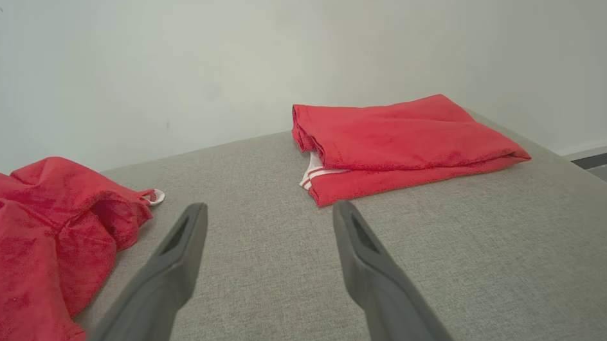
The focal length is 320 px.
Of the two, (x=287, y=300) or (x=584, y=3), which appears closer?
(x=287, y=300)

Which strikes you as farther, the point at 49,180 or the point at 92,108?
the point at 92,108

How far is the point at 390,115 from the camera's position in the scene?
1.282 feet

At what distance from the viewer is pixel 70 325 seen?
181 mm

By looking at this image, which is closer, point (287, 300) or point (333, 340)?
point (333, 340)

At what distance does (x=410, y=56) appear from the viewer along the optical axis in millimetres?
637

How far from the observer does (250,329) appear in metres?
0.195

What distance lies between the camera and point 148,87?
0.571 meters

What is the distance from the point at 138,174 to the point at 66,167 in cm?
18.4

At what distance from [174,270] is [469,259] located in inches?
8.64

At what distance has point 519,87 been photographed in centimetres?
70.3

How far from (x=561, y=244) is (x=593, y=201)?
7.6 cm

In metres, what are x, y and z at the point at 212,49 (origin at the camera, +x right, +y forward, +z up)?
(-0.160, 0.567, 0.212)

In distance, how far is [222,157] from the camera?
41.9 cm

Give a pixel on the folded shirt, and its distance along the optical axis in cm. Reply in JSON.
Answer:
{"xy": [397, 140], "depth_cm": 33.3}

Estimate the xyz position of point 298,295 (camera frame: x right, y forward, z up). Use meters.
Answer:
(-0.003, 0.214, -0.088)

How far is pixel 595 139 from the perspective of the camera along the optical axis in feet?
2.609

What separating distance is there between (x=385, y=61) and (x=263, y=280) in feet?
1.745
